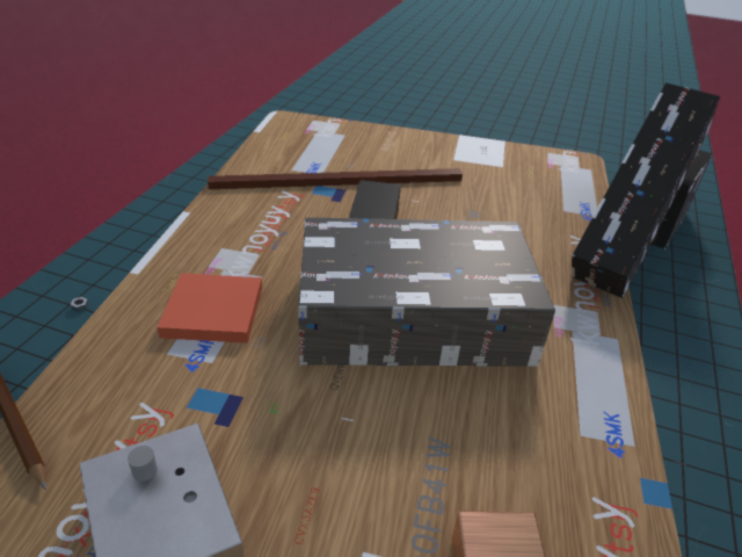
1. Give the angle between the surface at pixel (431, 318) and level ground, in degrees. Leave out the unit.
90
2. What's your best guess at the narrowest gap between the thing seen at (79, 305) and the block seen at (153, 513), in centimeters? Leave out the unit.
15
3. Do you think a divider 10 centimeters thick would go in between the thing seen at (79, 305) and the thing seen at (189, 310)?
no
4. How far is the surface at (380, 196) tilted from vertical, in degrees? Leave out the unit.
90
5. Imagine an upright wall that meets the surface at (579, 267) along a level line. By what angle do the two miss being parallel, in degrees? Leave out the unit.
34
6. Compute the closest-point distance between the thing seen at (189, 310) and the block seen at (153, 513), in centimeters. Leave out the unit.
9
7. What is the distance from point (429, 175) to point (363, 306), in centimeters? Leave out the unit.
26
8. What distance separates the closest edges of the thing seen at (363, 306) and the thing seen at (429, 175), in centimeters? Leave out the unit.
13
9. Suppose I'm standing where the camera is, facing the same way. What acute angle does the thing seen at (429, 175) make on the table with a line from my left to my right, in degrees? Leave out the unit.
9
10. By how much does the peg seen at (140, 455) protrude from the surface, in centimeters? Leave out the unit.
1
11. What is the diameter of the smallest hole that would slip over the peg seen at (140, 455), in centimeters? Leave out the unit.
1
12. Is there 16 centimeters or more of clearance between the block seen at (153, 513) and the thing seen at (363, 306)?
no
